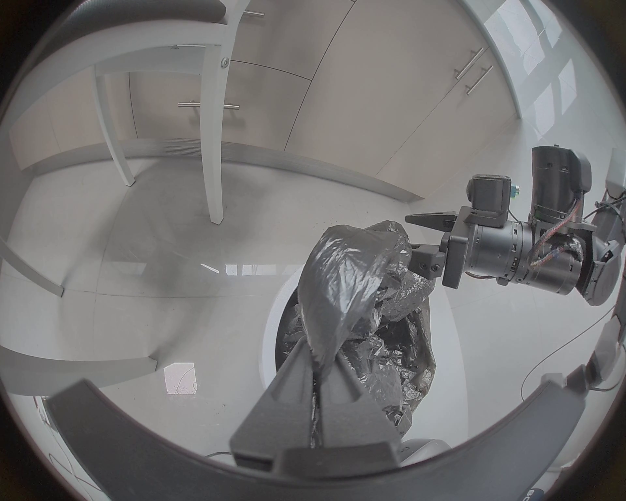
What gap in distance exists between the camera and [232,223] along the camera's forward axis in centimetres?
43.1

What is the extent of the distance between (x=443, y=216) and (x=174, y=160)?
73.5 cm

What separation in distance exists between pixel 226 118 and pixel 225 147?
139 mm

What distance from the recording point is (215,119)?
188mm

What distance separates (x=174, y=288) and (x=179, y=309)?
0.161 feet

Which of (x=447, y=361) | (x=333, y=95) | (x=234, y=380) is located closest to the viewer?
(x=234, y=380)

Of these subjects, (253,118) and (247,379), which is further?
(253,118)

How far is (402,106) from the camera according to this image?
14.40 inches

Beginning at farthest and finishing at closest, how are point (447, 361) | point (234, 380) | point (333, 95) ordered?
point (447, 361) > point (333, 95) > point (234, 380)

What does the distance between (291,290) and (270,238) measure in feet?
1.059

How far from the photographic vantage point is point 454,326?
0.623 metres

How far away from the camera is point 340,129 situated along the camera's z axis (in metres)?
0.437

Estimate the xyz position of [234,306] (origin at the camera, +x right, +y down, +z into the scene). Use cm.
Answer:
(-17.4, 12.2, 34.5)

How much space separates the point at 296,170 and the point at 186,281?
21.13 inches

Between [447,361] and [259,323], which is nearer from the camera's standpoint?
[259,323]

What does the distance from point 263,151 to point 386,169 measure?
47.3 centimetres

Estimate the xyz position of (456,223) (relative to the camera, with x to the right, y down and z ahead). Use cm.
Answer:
(13.6, -2.6, 13.0)

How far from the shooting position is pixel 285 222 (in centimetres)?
50.3

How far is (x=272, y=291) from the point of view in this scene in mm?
397

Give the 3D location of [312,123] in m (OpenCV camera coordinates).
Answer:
(-0.003, -0.361, 0.409)

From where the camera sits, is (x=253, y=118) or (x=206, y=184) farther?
(x=253, y=118)

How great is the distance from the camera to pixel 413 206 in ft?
2.899

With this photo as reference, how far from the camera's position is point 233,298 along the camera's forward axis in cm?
35.1
